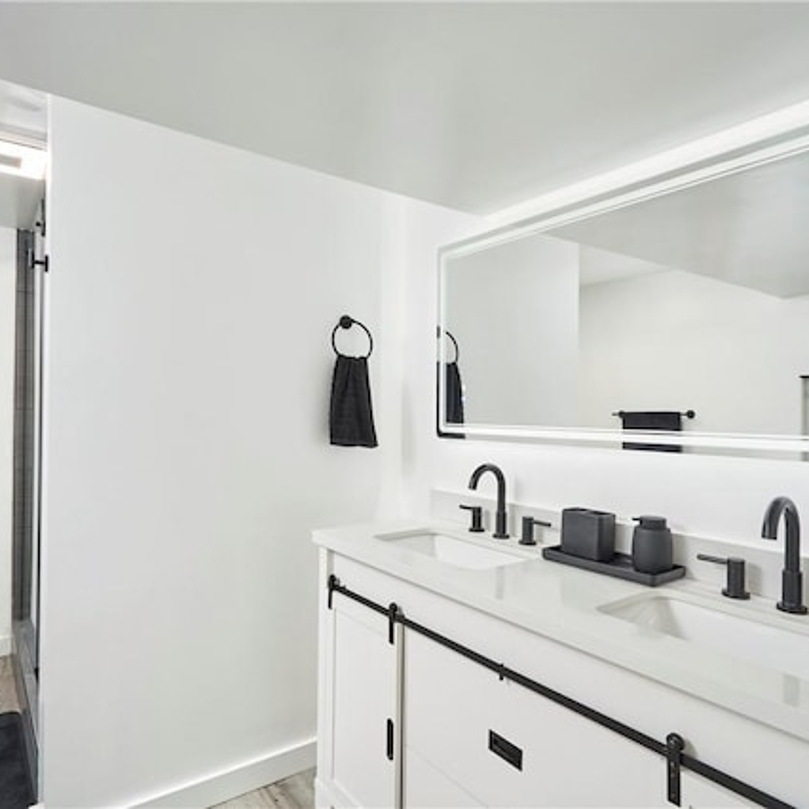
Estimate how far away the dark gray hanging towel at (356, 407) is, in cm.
223.8
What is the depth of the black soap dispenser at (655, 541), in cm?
138.2
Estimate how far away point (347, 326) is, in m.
2.309
